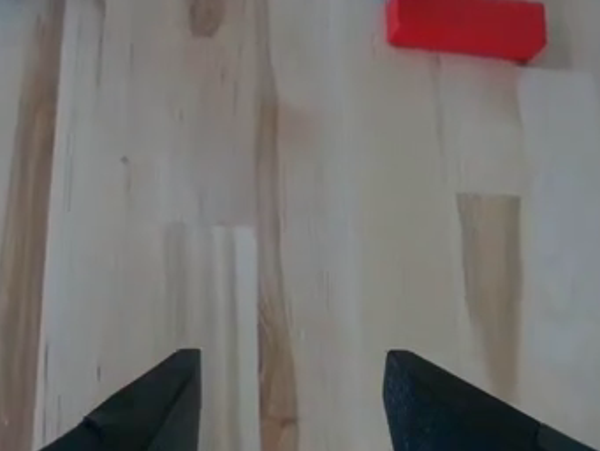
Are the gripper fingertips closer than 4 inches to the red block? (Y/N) N
